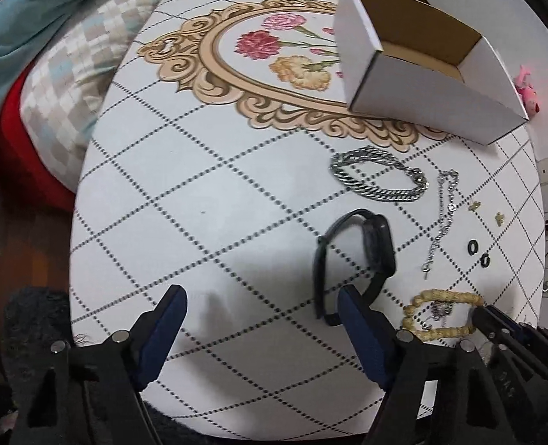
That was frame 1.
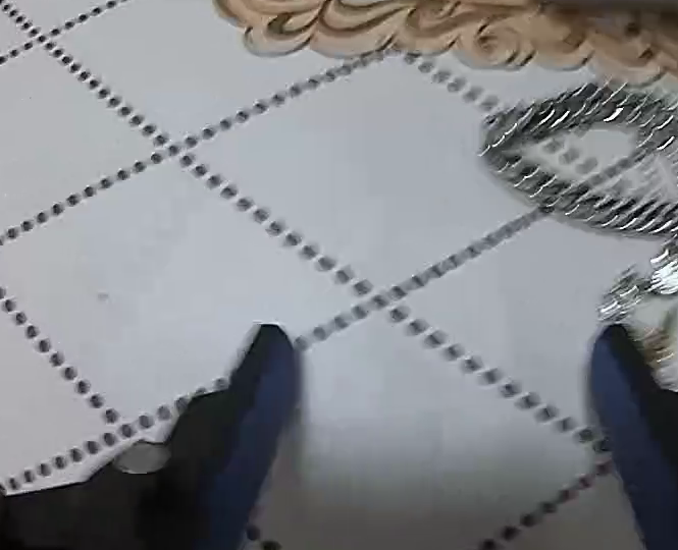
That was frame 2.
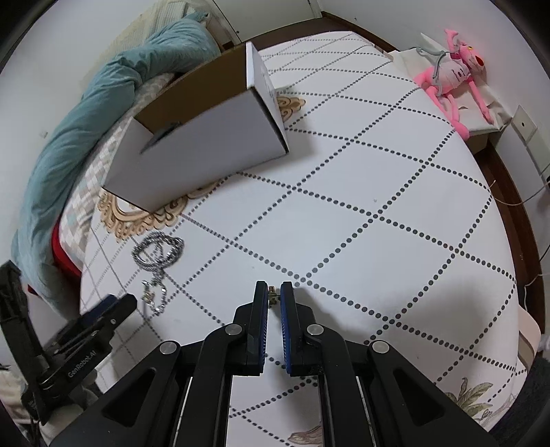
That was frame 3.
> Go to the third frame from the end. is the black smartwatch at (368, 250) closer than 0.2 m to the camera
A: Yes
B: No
A
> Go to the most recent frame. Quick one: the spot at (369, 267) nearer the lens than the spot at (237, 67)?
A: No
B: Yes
B
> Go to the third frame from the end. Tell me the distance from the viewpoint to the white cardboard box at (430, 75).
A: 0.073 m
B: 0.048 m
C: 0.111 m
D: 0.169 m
C
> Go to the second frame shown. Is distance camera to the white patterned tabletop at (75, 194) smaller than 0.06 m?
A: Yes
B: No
B
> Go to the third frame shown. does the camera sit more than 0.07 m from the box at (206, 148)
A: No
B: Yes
B
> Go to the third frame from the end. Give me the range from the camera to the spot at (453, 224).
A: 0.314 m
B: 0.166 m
B
